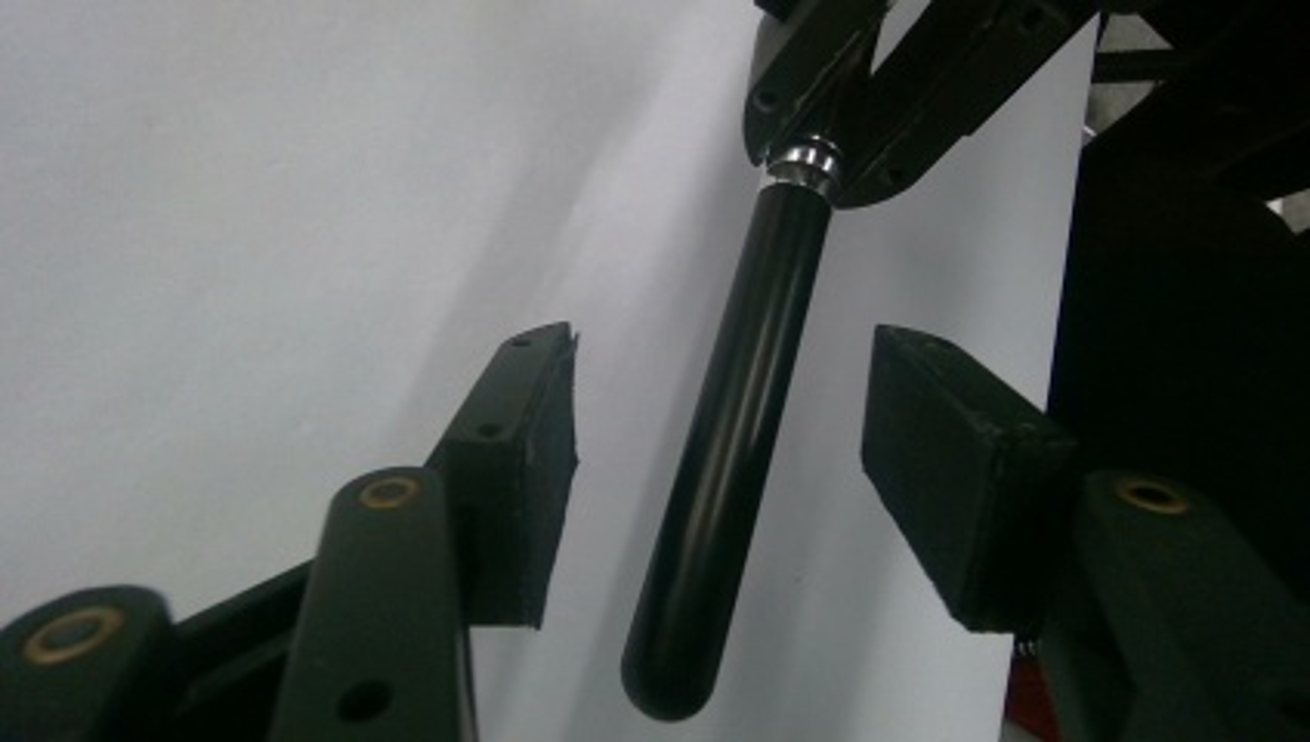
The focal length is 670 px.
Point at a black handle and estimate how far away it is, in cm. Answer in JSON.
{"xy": [696, 564], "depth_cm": 8.2}
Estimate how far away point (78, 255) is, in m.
0.120
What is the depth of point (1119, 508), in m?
0.062
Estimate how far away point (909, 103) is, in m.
0.099
